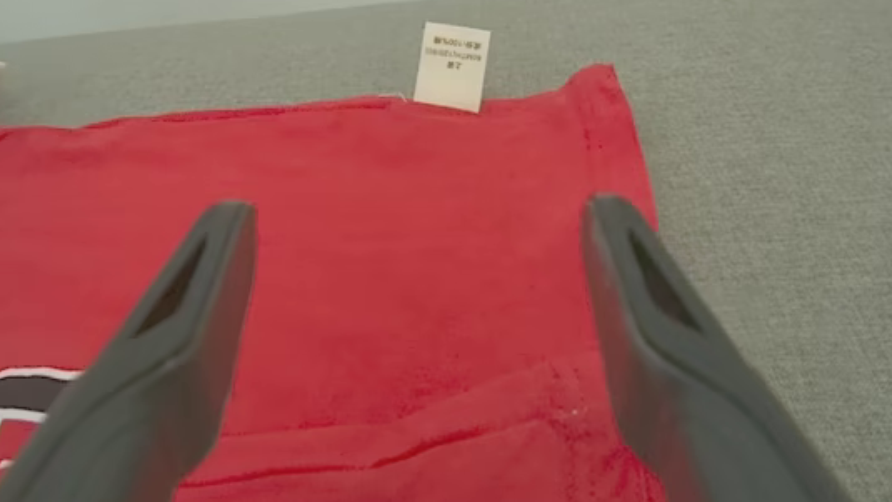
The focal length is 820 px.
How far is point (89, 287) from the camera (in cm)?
26.4
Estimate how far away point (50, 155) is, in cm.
32.1
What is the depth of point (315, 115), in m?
0.32
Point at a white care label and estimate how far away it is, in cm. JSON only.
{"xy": [456, 49], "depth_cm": 31.5}
